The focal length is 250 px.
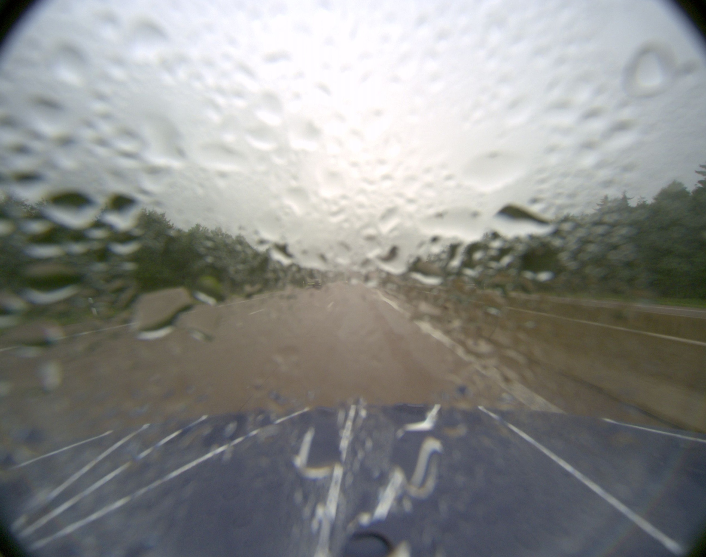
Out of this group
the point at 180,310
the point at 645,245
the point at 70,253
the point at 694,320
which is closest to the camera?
the point at 694,320

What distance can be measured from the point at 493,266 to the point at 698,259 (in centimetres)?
4946

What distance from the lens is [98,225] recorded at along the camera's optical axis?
116ft

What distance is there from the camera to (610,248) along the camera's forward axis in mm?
43074

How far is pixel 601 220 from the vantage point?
156 feet

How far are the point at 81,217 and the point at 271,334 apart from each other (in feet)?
145

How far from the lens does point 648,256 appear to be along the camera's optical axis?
1409 inches

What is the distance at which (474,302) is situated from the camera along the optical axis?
11.1 meters

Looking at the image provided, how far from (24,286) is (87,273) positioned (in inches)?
240

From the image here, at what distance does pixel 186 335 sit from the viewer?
8.02 metres

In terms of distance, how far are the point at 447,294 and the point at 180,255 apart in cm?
4284

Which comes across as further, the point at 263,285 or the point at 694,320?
the point at 263,285

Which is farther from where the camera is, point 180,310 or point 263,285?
point 263,285

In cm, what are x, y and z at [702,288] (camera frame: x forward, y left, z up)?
(3026, -4252, -91)

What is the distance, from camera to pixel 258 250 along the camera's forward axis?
2901 inches

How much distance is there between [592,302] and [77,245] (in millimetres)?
46535

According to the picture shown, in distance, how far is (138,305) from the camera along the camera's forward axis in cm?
2736

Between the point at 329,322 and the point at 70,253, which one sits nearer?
the point at 329,322

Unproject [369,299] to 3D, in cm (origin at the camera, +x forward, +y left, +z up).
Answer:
(1863, -111, -140)

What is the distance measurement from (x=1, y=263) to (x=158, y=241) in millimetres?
21944

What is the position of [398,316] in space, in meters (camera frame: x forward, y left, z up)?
(10.55, -1.86, -1.49)

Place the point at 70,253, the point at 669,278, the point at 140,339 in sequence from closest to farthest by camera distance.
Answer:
the point at 140,339
the point at 70,253
the point at 669,278

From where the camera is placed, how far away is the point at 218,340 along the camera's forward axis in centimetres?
703
